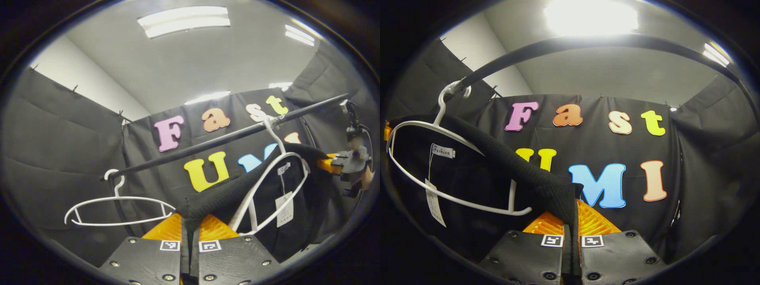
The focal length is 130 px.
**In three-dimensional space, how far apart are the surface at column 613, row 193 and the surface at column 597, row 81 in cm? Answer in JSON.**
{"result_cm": 210.0}

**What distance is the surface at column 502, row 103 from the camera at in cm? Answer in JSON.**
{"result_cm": 107.2}

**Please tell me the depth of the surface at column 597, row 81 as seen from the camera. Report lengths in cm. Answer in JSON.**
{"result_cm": 201.2}

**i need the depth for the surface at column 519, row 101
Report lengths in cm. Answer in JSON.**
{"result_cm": 107.7}

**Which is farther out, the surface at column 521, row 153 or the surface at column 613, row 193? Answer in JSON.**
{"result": "surface at column 521, row 153"}

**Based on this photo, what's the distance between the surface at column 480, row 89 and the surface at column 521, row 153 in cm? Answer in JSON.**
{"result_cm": 89.2}

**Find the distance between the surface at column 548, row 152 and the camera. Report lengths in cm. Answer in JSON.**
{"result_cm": 82.4}

